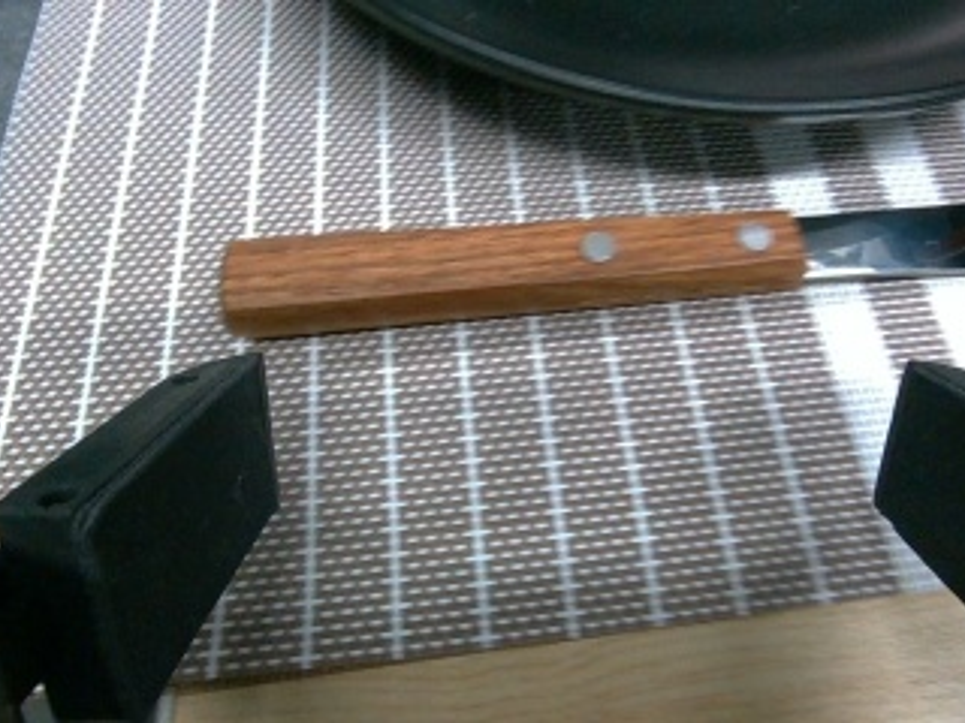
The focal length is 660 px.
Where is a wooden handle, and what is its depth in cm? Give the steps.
Pixel: (309, 284)
Edge pixels: (223, 291), (803, 249)
Apparent size = sqrt((803 - 223)^2 + (291 - 249)^2) = 582 px
Real size ≈ 9.6 cm
Depth = focal length * real size / apparent size = 660 * 9.6 / 582 = 10.9 cm
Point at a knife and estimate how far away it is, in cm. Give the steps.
Pixel: (363, 278)
Edge pixels: (685, 218), (690, 296)
Apparent size = sqrt((690 - 685)^2 + (296 - 218)^2) = 78 px
Real size ≈ 1.3 cm
Depth = focal length * real size / apparent size = 660 * 1.3 / 78 = 11.0 cm
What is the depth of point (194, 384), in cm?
7.7
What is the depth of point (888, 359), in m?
0.11
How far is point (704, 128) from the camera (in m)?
0.13
